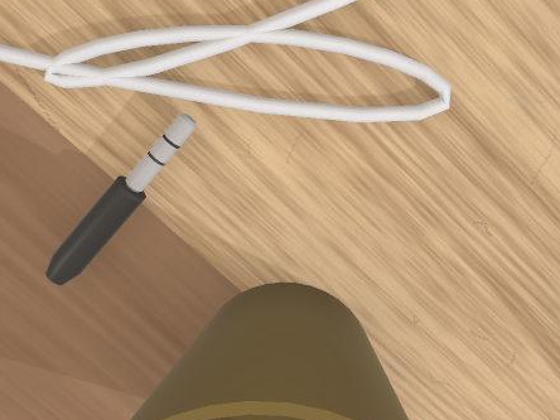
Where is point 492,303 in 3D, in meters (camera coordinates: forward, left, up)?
(0.225, -0.076, -0.033)

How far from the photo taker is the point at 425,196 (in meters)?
0.22

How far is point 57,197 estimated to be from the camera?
0.739ft

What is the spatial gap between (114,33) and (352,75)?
76 mm

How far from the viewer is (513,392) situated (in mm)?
233

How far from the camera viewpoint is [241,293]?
0.23 m

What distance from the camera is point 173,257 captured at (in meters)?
0.23

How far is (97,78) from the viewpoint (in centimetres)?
20.9

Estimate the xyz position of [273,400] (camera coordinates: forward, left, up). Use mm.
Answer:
(127, 1, -37)

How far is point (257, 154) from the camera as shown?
21.7 cm

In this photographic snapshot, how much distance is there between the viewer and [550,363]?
0.23 meters
